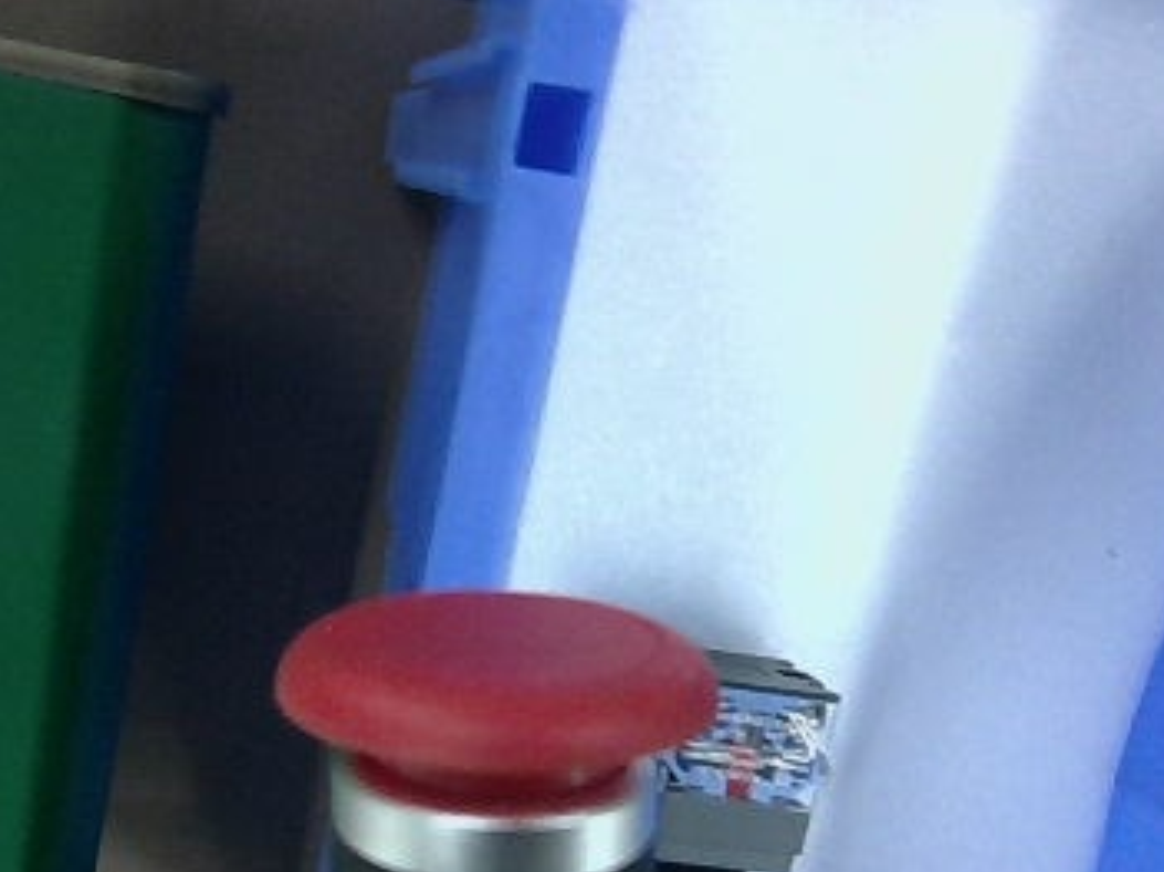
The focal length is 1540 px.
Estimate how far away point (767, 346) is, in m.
0.315
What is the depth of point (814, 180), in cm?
30.5
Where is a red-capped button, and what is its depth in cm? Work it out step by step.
Pixel: (479, 691)
Opposite edges: (276, 696), (714, 696)
Span in the image = 714 - 276 = 438 px
Physical span: about 4.1 cm
Depth = focal length * physical span / span in the image = 1540 * 4.1 / 438 = 14.4 cm
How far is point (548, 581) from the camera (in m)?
0.325
